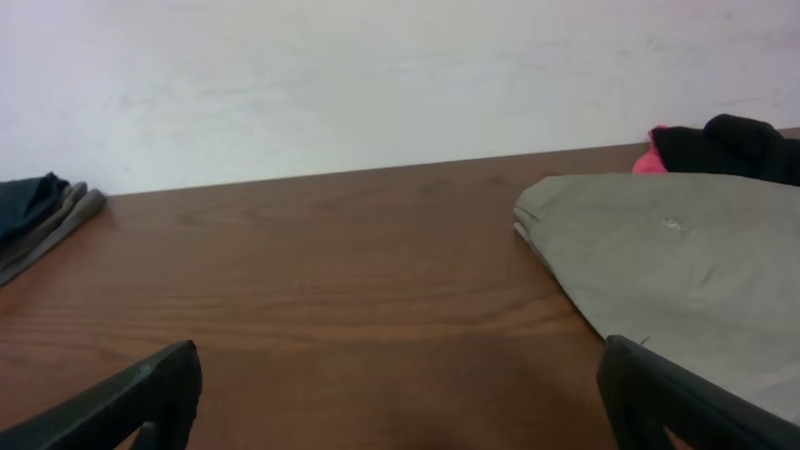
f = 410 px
[request] What's the left-right separation from the fingertips to the beige garment near column 668, row 249?
Options: 0.212 m right | 0.212 m left
[reply] 0.212 m right
[request] How far away along the pointing direction is the beige garment near column 668, row 249 from the gripper fingertips?
Options: 0.209 m | 0.910 m | 0.436 m | 0.100 m
[reply] 0.209 m
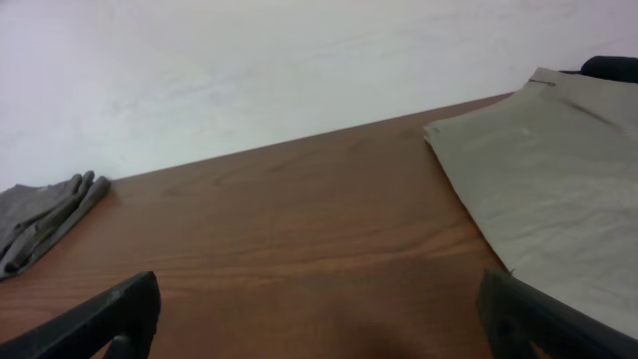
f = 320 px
[request] What's the left-right separation from the fingertips to the beige garment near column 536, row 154?
Options: 0.236 m left | 0.236 m right
[reply] 0.236 m right
[request] How far away along the pointing direction is the beige garment from the gripper fingertips?
Options: 0.415 m | 0.255 m | 0.157 m
[reply] 0.255 m
